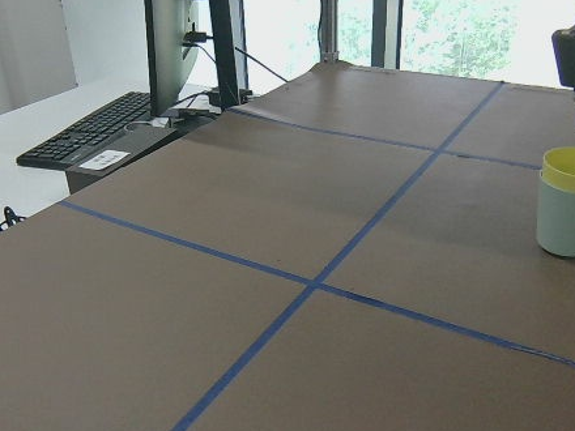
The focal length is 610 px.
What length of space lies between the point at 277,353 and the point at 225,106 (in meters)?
0.83

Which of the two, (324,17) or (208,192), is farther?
(324,17)

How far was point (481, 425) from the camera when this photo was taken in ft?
1.53

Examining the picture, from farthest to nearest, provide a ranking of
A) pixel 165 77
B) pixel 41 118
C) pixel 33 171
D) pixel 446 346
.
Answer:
pixel 41 118
pixel 33 171
pixel 165 77
pixel 446 346

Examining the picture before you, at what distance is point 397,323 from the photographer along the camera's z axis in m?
0.58

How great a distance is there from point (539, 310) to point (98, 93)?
1.31m

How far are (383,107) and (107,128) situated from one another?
0.59 meters

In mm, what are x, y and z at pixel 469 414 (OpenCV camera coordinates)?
(142, 156, 476)

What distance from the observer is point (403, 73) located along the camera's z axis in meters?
1.29

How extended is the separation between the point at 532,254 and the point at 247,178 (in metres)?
0.39

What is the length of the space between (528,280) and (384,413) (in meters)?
0.24

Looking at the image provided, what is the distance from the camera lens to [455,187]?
0.82m

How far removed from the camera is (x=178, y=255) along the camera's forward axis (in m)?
0.69

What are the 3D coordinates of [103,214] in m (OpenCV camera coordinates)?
(-0.239, -0.001, 0.782)

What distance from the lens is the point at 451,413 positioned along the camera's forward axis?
1.569 feet

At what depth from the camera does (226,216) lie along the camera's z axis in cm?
77.2

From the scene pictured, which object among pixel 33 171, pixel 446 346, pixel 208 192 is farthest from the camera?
pixel 33 171

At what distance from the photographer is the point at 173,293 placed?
62.9cm

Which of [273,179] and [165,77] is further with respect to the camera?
[165,77]

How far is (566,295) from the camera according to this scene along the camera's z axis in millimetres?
605

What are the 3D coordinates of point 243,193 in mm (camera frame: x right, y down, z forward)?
(-60, -29, 822)

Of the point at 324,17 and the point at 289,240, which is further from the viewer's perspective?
the point at 324,17

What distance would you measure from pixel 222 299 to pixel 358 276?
146 millimetres
